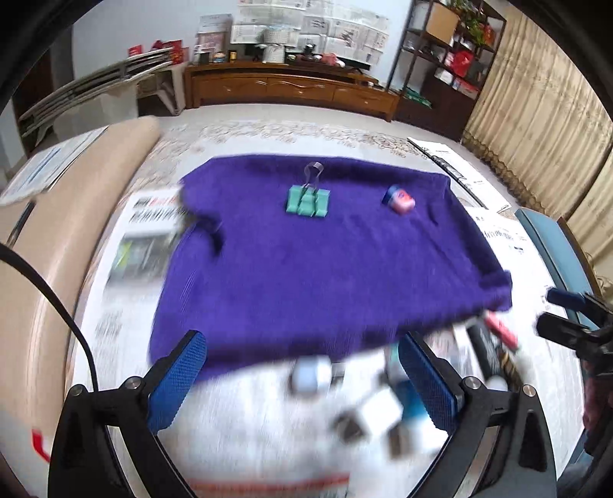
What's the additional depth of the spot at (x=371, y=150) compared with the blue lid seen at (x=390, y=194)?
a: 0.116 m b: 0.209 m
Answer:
a
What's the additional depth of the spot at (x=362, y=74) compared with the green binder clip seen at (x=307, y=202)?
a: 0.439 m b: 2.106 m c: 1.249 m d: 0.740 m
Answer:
c
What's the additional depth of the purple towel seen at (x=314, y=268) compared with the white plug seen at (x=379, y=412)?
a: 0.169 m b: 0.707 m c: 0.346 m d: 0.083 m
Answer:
d
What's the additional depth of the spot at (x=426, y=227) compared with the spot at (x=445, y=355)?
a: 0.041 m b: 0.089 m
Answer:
b
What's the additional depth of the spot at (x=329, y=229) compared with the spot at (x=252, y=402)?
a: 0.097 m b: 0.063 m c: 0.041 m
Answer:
a
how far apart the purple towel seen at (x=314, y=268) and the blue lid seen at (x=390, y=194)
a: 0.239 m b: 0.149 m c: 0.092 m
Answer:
b
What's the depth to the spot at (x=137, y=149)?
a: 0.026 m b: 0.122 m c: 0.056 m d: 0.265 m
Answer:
d
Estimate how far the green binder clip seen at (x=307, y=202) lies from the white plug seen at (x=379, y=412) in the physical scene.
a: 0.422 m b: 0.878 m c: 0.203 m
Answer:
c
